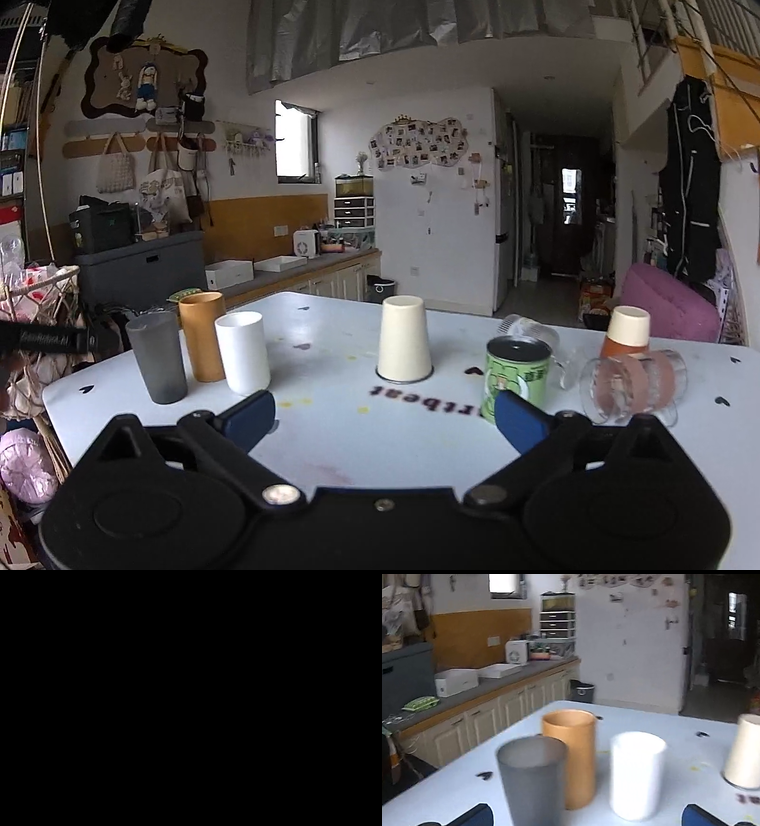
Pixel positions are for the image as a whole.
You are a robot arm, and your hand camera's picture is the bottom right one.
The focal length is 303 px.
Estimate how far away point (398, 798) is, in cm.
39.7
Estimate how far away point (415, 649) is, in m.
1.479
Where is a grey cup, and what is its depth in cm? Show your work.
Position in the image: (533, 789)
Edges: (503, 791), (564, 791)
Apparent span = 564 - 503 = 61 px
Actual span ≈ 6.3 cm
Distance = focal length · actual span / apparent span = 303 · 6.3 / 61 = 31.3 cm
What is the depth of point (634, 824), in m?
0.363
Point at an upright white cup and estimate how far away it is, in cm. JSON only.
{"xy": [636, 773], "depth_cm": 33.6}
